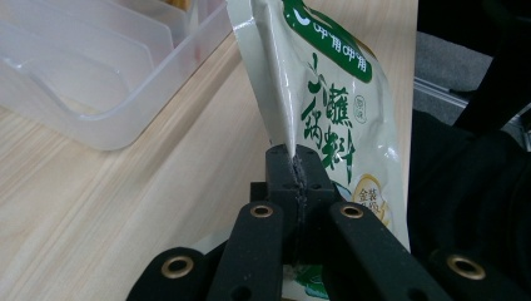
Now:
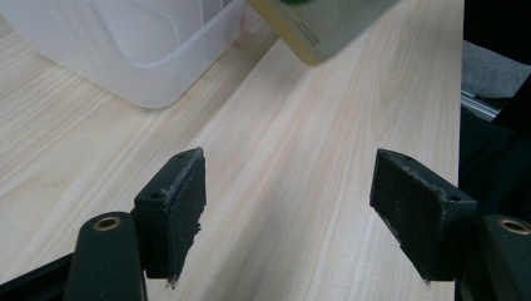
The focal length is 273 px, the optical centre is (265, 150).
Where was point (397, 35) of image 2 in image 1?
hidden
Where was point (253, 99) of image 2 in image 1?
[212, 131]
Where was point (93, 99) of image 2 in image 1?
[52, 145]
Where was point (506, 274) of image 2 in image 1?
on the gripper
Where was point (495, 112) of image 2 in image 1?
[466, 103]
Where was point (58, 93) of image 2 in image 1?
[16, 141]
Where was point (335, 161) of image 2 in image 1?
hidden
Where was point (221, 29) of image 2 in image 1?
[174, 68]
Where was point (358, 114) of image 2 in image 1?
hidden
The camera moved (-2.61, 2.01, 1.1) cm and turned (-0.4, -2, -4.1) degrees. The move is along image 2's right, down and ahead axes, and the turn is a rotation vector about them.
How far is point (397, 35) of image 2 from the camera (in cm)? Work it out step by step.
Same point in image 1: hidden, so can't triangulate
Depth ≈ 30.3 cm
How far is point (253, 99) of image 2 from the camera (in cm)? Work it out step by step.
Same point in image 1: (212, 131)
Lens distortion: small
Corrected for the turn = (212, 131) rotated by (0.4, 2, 4.1) degrees = (223, 126)
Disparity in x = 223 − 253 = -30 px
Pixels from centre = 223 − 265 = -42 px
Depth = (focal length × move right − pixels from centre × move ahead) ÷ disparity = (273 × (-2.61) − (-42) × 1.1) ÷ (-30) = (-712.53 − (-46.2)) ÷ (-30) = -666.33 ÷ (-30) = 22.2 cm
